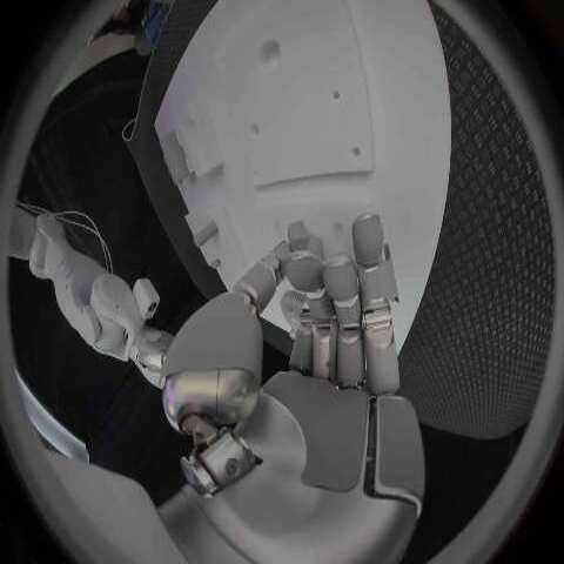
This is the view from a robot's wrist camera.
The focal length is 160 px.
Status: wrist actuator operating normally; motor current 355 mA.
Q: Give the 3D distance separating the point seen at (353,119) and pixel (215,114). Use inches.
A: 5.3 inches
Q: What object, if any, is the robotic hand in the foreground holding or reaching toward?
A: Reaching toward a pale molded panel; any grasp is unclear.
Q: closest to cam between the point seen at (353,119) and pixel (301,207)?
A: The point seen at (353,119)
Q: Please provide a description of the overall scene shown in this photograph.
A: A grey robotic hand with jointed fingers and metallic joints is extended in front of a large, pale molded panel with small holes and raised blocks. A dark textured surface is visible on the right, and another pale robotic hand or arm appears on the left against a dark background. The view is framed by a dark circular border.
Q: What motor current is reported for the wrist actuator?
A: The reported motor current is 355 mA.
